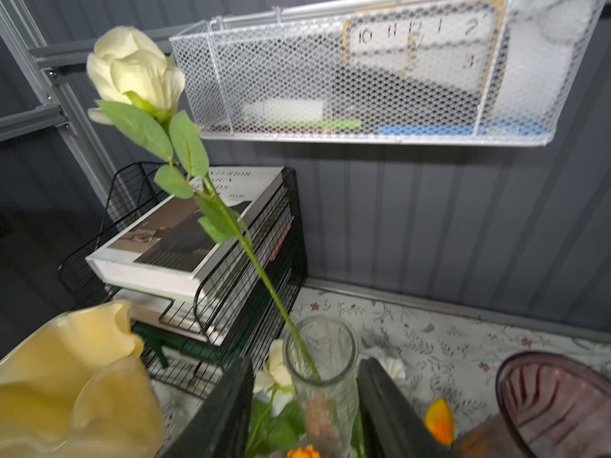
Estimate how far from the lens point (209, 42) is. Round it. Roughly 0.27m.
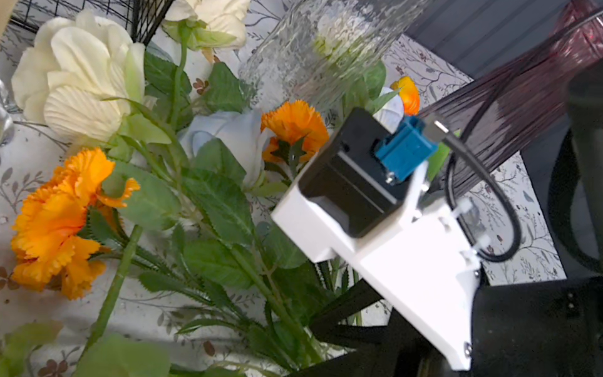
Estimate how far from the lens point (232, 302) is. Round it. Roughly 0.26m.
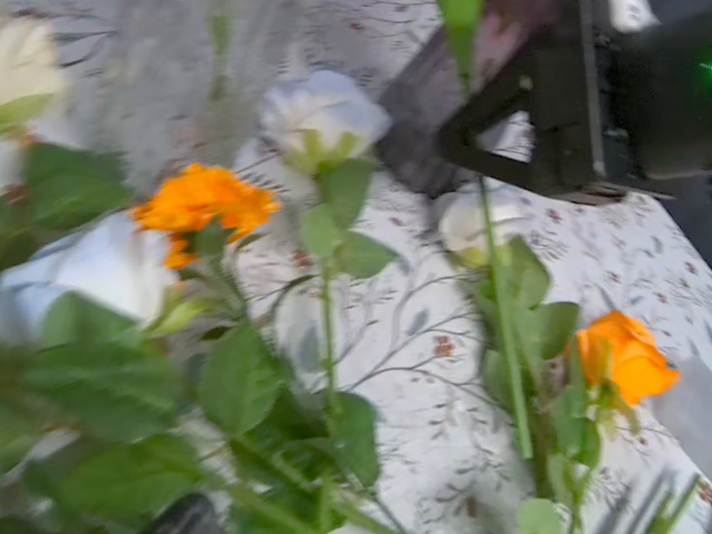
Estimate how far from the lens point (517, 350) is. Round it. Roughly 0.38m.
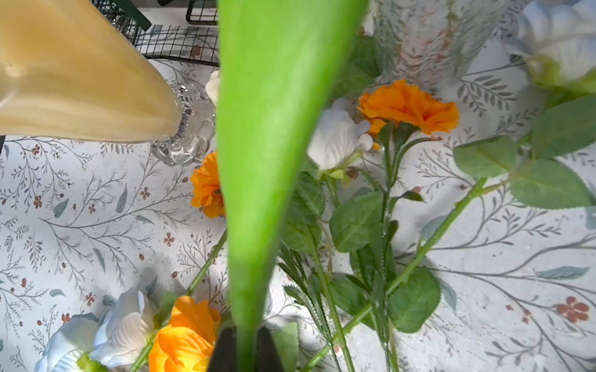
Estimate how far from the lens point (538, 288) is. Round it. Roughly 0.26m.
